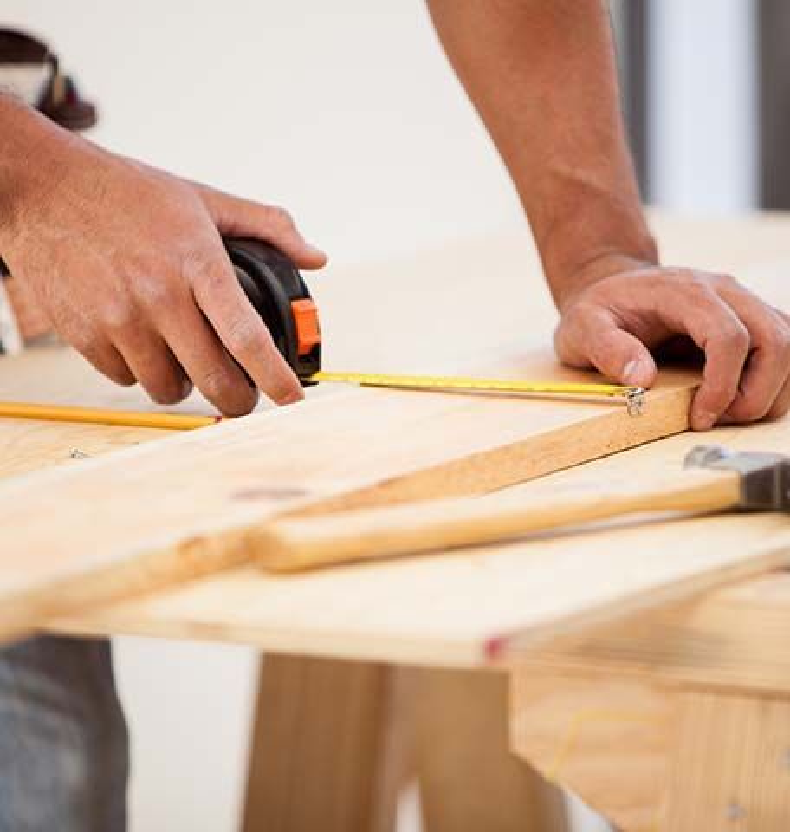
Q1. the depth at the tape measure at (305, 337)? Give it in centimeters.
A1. 137.7 centimeters

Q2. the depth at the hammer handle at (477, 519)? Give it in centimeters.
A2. 108.9 centimeters

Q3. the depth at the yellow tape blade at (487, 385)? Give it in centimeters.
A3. 134.9 centimeters

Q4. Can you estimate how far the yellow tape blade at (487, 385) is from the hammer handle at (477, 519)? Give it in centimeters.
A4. 26.8 centimeters

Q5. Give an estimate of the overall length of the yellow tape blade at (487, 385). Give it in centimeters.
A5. 18.2 centimeters

